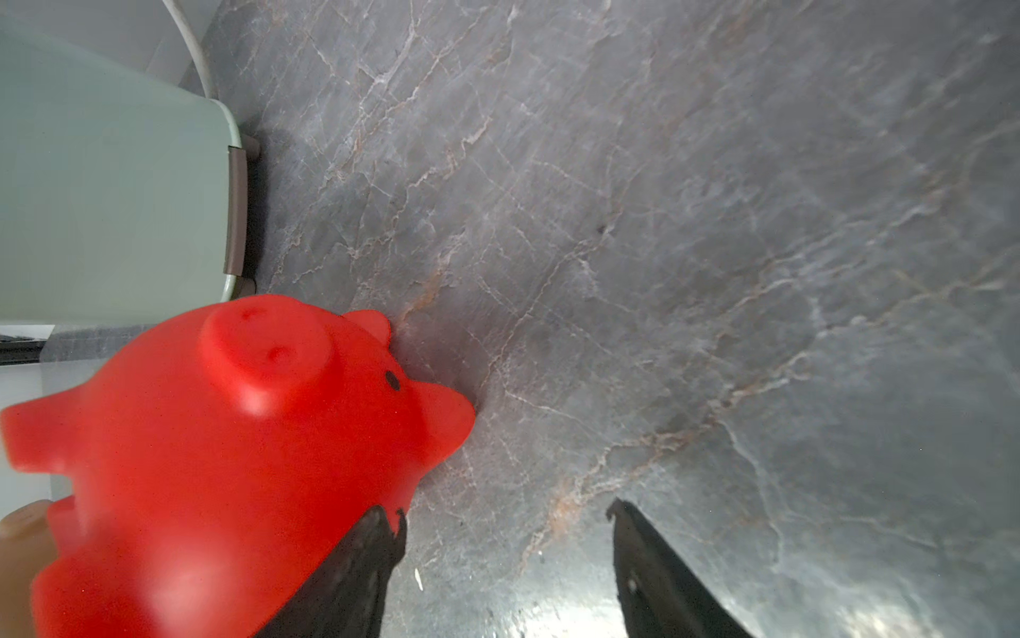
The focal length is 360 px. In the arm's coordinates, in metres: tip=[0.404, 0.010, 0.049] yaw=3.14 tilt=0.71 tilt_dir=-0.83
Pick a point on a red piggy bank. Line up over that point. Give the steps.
Red piggy bank: pixel (256, 424)
Spot straight below the gripper: (557, 470)
Error right in the image ≈ -0.047 m
Error up in the image ≈ 0.026 m
Image right, in the arm's axes = (cos(yaw), sin(yaw)) = (cos(3.14), sin(3.14)) = (-1.000, 0.002)
Image up, in the arm's axes = (-sin(yaw), cos(yaw)) = (-0.002, -1.000)
Move = error right × image right + error up × image up = -0.047 × (-1.000, 0.002) + 0.026 × (-0.002, -1.000) = (0.047, -0.026) m
Target = tip + move = (0.404, 0.010) + (0.047, -0.026) = (0.451, -0.016) m
Length of the move = √(0.047² + (-0.026)²) = 0.054 m
Lined up before the move (within 0.02 m)? 0.054 ≥ 0.02, so no
